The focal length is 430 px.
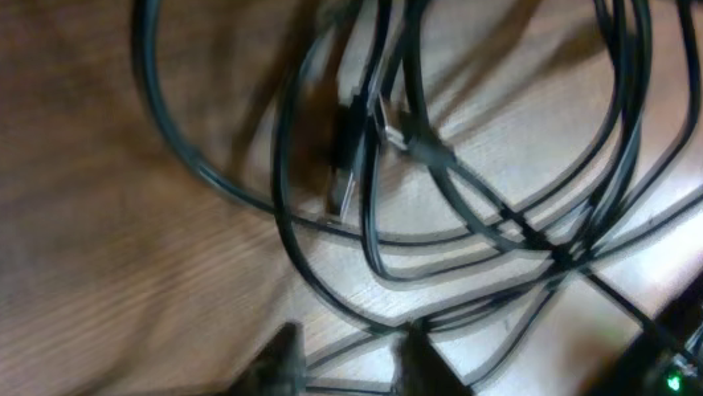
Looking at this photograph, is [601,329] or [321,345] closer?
[321,345]

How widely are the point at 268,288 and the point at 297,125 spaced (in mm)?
47

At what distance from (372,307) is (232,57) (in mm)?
96

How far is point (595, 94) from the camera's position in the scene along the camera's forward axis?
186 mm

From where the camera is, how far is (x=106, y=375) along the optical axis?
0.340 feet

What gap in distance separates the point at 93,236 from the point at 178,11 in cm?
4.9

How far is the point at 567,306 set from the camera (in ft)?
0.845

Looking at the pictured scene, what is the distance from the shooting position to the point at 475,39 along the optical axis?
0.436 feet

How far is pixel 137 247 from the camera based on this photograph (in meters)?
0.097

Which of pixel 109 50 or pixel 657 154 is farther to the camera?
pixel 657 154

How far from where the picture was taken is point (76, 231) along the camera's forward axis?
88 mm

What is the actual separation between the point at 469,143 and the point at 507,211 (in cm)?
4.6

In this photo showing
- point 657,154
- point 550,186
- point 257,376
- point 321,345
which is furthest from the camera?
point 657,154

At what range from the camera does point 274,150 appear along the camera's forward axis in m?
0.107

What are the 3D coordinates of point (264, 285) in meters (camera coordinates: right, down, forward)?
(-0.024, 0.024, 0.121)

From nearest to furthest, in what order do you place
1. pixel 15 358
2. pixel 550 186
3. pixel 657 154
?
pixel 15 358
pixel 550 186
pixel 657 154

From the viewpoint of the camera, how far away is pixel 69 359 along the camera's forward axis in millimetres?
97

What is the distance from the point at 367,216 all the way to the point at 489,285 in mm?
89

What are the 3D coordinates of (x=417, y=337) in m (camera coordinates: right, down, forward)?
(0.013, 0.027, 0.083)

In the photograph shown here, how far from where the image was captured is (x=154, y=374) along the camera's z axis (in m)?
0.111

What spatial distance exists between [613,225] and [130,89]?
265 millimetres

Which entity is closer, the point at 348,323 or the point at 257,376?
the point at 257,376

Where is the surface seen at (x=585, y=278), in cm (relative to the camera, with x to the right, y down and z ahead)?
(14.3, 4.9, 25.9)
